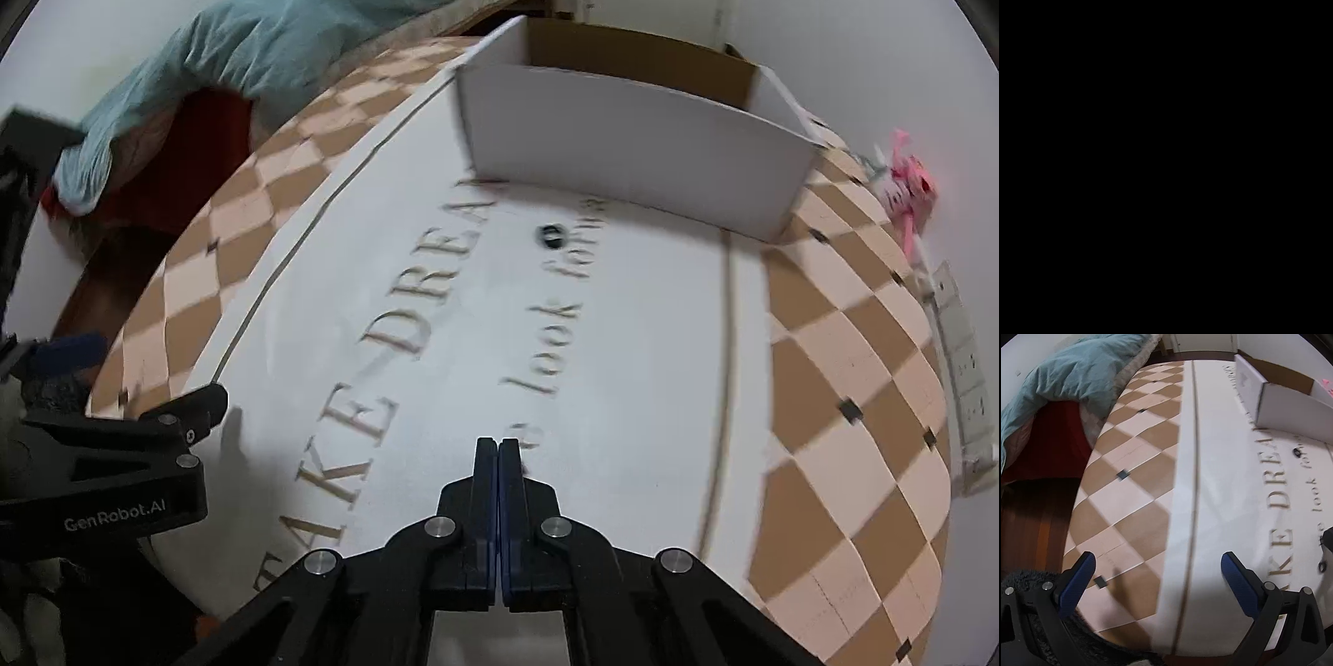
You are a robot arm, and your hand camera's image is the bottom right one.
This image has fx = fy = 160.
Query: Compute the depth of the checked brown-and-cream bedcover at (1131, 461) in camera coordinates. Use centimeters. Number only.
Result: 17.9
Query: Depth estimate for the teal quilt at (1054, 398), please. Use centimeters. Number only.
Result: 23.7
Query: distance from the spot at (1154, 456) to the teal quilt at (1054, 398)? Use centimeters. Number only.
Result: 31.9
